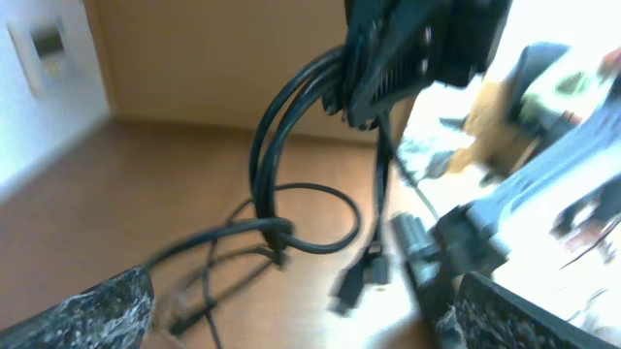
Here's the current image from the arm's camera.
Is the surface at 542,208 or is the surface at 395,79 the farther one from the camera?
the surface at 542,208
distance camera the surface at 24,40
The surface at 24,40 sits about 58.9 cm away.
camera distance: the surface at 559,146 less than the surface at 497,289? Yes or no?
no
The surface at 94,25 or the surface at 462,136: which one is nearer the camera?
That would be the surface at 94,25.
